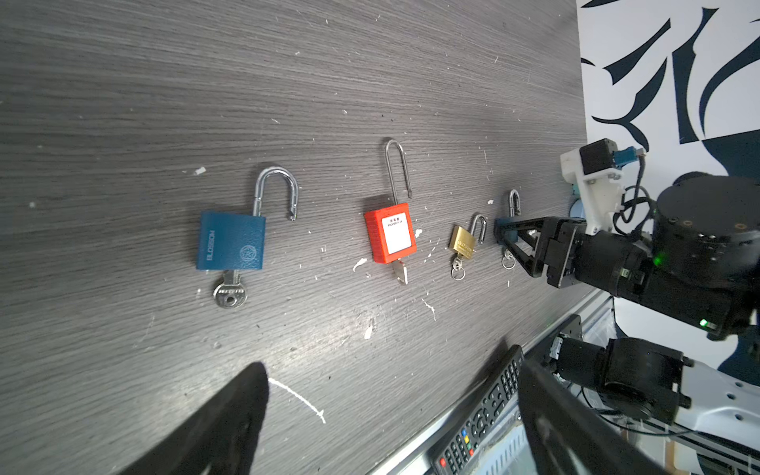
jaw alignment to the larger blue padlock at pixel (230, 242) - left: 0.10 m and up: 0.00 m
